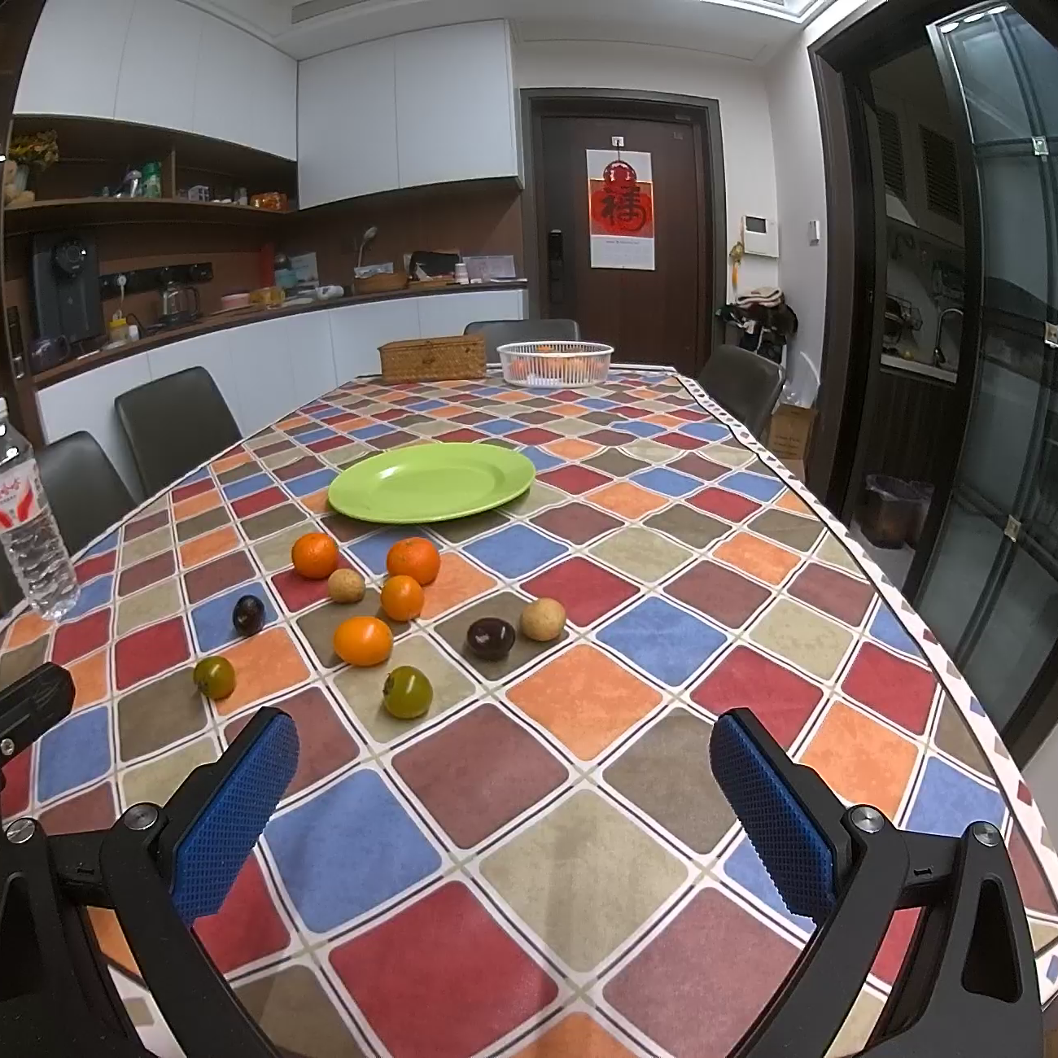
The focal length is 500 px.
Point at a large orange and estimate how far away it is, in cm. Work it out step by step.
Position in the image: (413, 556)
Edge pixels: (389, 550), (438, 567)
Span in the image = sqrt((438 - 389)**2 + (567 - 550)**2) = 52 px
True span ~ 3.8 cm
Depth = focal length * true span / span in the image = 500 * 3.8 / 52 = 36.5 cm
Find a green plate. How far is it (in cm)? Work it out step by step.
Position in the image: (422, 483)
Edge pixels: (328, 494), (535, 471)
Span in the image = sqrt((535 - 328)**2 + (494 - 471)**2) = 208 px
True span ~ 21.7 cm
Depth = focal length * true span / span in the image = 500 * 21.7 / 208 = 52.2 cm
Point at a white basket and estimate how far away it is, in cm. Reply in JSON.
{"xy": [544, 365], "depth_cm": 95.9}
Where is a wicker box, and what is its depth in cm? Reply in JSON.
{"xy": [417, 358], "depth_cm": 110.3}
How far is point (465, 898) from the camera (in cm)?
17.1
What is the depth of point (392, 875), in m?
0.179
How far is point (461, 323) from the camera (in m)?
1.991
